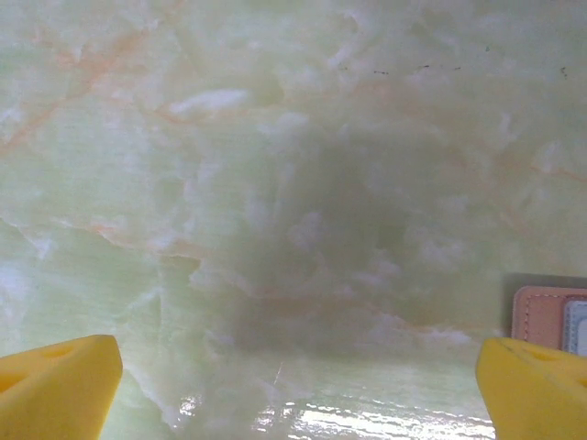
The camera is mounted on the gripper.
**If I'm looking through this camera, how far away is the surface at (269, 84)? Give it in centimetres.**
It's about 13.8 cm away.

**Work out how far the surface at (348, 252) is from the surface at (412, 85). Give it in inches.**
It's about 2.7 in.

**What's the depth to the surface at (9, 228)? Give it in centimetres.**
Depth: 14.0 cm.

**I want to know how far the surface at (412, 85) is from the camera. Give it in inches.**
Depth: 5.3 in.

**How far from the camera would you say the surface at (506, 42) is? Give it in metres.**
Looks like 0.134 m.

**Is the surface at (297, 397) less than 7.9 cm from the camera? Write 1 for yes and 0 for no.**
0

